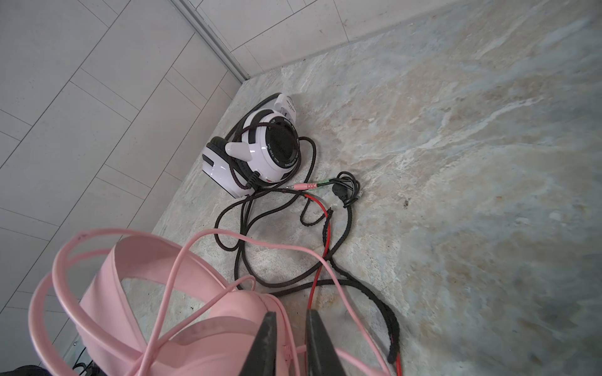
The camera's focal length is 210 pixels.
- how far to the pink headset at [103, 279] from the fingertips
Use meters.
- 0.150 m
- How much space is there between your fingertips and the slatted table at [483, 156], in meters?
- I don't see any slatted table in this image.
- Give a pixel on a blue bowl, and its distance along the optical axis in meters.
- The camera can't see the blue bowl from here.
